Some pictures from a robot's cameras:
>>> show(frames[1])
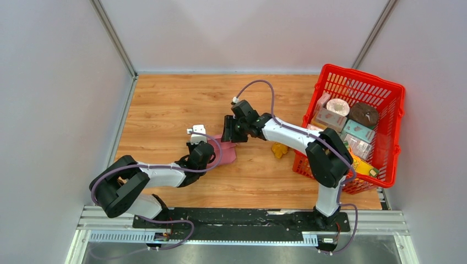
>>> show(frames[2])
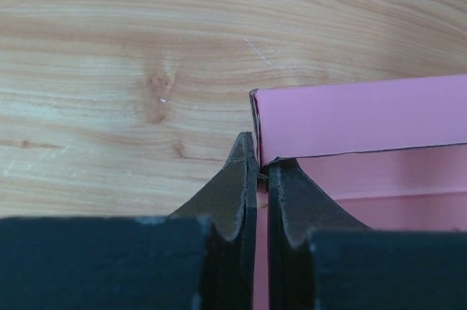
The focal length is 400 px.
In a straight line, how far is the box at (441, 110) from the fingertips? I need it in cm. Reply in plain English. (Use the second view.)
The distance from the fingertips to the box at (441, 110) is 6.5 cm.
